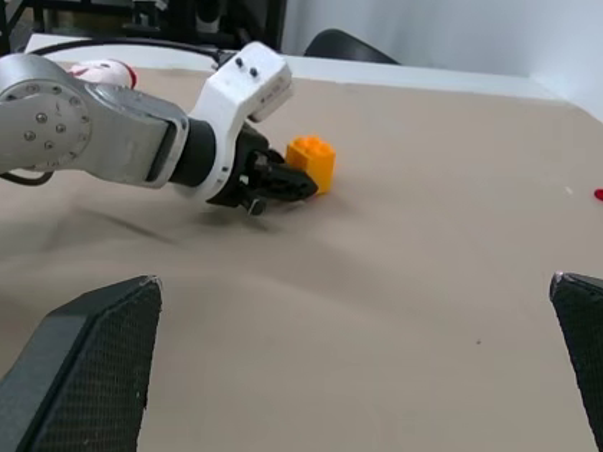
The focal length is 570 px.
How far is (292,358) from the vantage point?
1.053 feet

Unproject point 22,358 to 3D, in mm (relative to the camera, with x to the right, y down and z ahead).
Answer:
(-34, 16, 68)

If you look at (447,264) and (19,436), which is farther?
(447,264)

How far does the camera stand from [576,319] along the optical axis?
0.303ft

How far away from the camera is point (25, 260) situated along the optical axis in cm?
35.9

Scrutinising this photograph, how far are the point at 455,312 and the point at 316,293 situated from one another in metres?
0.095

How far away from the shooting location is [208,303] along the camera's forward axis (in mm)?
352

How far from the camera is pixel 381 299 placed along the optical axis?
0.381 m

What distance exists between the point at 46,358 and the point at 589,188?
0.637 m

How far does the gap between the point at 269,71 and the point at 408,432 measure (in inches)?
10.36

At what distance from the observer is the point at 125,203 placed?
0.432m

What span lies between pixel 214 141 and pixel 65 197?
128 mm

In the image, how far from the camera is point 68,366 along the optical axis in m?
0.066

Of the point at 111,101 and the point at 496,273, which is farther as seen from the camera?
the point at 496,273

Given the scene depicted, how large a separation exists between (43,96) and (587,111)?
73.0cm

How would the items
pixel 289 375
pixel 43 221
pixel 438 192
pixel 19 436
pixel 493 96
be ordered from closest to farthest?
pixel 19 436, pixel 289 375, pixel 43 221, pixel 438 192, pixel 493 96

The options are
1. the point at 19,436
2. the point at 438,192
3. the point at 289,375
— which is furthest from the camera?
the point at 438,192

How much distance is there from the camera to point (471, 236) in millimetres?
475

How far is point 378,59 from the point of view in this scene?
109.2 cm

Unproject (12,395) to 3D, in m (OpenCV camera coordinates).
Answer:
(-0.032, 0.019, 0.062)

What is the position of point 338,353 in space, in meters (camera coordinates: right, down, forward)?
(0.021, 0.075, 0.330)

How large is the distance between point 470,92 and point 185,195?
1.819 feet

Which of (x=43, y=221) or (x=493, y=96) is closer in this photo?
(x=43, y=221)
